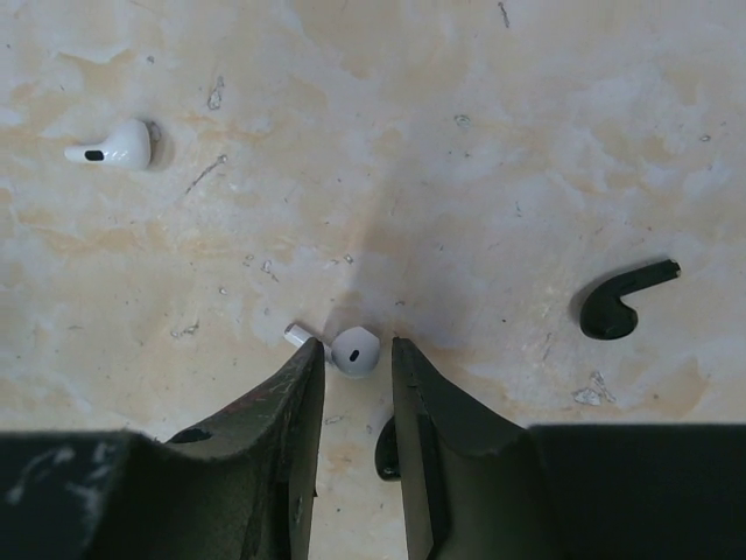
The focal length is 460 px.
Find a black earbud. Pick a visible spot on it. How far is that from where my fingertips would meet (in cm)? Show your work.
Where the fingertips would meet: pixel (361, 346), depth ≈ 14.9 cm
Black earbud: pixel (618, 306), depth ≈ 13.2 cm
Forward = object depth - fingertip depth = 13.2 - 14.9 = -1.7 cm
Right of the fingertips ≈ 7.5 cm
Down from the fingertips ≈ -1.4 cm
Straight-line distance = √(forward² + right² + down²) = √((-1.7)² + 7.5² + (-1.4)²) = 7.8 cm
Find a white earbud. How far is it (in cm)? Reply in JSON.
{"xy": [353, 350], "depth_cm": 15.1}
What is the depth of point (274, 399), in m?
0.092
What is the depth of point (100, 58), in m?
0.150
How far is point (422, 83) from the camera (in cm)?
13.6
